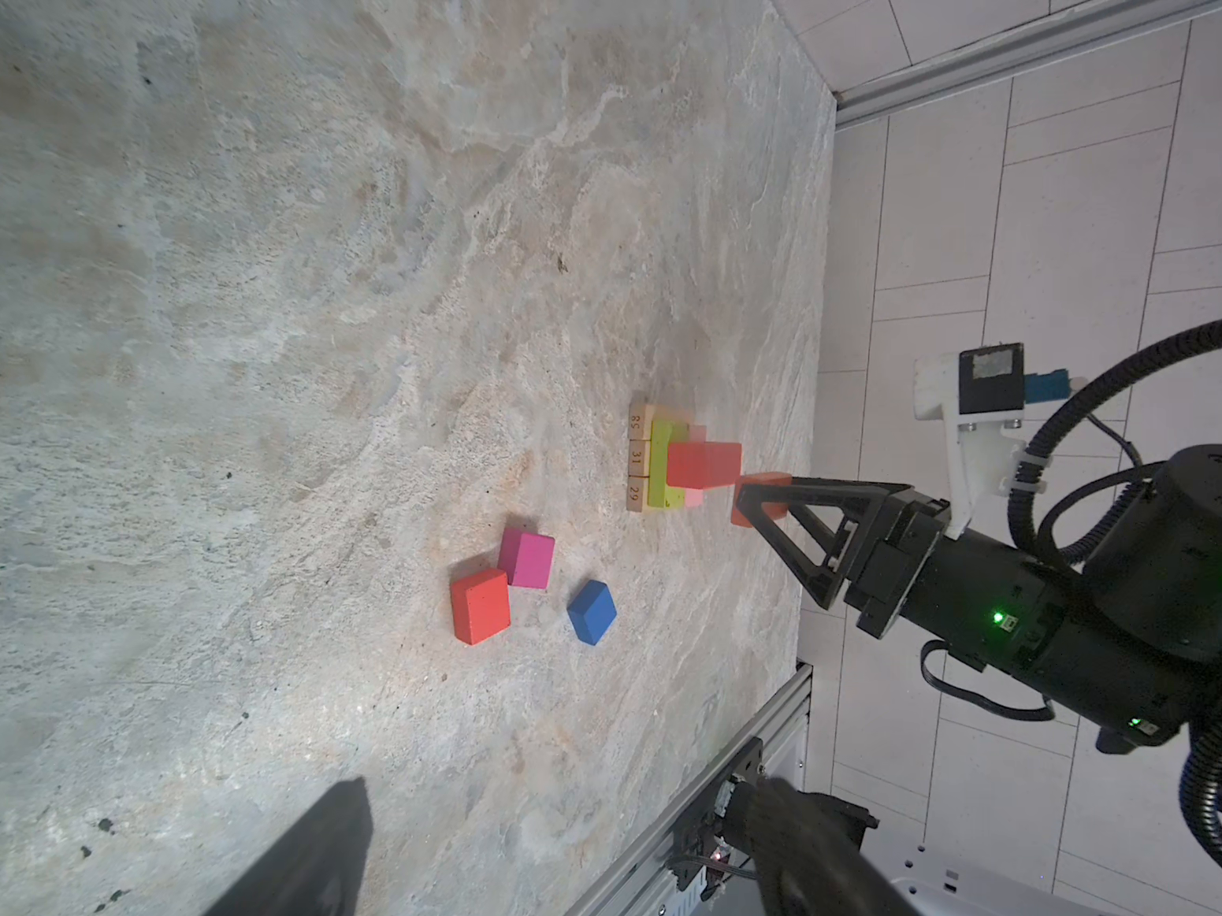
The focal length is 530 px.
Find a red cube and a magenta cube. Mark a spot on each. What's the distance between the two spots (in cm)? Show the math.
Red cube: at (480, 595), depth ≈ 28.3 cm
Magenta cube: at (527, 549), depth ≈ 30.6 cm
Offset across the image ≈ 3.2 cm
Depth offset = 30.6 - 28.3 = 2.3 cm
Distance = √(offset across the image² + depth offset²) = √(3.2² + 2.3²) = 3.9 cm
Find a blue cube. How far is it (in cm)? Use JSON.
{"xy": [590, 608], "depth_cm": 35.9}
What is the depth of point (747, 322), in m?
0.529
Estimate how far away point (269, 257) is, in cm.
20.5
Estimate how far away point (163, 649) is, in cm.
19.2
